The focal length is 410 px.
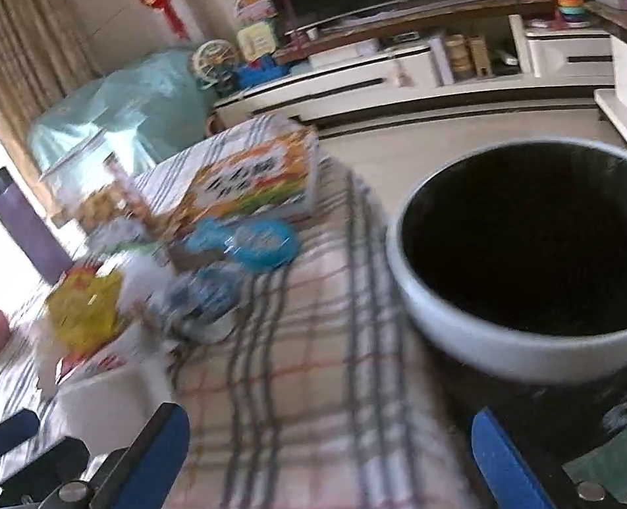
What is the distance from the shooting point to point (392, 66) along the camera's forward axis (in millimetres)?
1562

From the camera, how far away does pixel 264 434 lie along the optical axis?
0.665 ft

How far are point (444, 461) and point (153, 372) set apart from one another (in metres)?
0.170

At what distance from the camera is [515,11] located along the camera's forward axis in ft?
4.061

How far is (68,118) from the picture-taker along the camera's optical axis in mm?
1913

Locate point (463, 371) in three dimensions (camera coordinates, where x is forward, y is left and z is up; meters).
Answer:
(0.191, -0.076, -0.059)

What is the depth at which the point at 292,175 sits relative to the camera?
37.9cm

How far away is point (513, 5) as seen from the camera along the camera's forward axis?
1.226 m

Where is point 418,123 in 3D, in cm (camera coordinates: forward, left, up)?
(164.8, -44.5, 57.2)

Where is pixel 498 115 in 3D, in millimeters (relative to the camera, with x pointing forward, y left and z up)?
(1462, -739, 582)

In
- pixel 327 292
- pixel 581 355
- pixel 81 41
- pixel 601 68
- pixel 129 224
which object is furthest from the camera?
pixel 81 41

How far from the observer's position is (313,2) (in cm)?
162.4

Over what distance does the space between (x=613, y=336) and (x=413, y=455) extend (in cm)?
10.0

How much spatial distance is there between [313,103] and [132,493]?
1.899 meters

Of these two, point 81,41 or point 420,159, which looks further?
point 81,41

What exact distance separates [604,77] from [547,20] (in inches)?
12.52

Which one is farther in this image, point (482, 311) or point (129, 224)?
point (129, 224)

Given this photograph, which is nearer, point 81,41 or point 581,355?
point 581,355

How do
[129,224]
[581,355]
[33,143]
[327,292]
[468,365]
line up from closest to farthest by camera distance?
[581,355] < [468,365] < [327,292] < [129,224] < [33,143]

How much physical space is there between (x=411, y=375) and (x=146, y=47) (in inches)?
106.39

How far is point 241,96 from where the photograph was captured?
192.3 cm

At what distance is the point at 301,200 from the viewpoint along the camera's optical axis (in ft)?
1.107

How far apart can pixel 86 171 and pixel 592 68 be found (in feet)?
5.447
